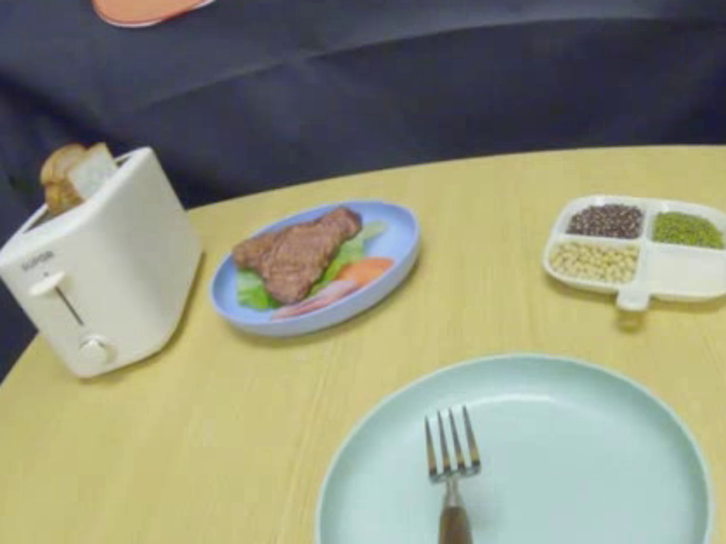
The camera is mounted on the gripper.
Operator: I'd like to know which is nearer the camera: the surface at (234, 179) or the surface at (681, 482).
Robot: the surface at (681, 482)
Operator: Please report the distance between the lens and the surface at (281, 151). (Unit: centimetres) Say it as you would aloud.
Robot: eighty-eight centimetres
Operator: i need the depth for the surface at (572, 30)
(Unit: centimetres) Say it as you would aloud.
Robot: seventy-one centimetres
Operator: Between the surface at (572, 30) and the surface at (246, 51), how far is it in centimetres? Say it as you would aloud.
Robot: forty-eight centimetres
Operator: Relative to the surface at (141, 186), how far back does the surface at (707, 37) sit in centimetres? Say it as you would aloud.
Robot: fourteen centimetres
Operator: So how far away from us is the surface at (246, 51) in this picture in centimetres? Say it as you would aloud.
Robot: eighty centimetres
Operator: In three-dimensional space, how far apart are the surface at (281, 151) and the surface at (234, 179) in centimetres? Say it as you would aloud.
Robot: ten centimetres
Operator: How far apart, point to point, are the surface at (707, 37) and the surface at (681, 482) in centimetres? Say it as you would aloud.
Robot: seventy-eight centimetres
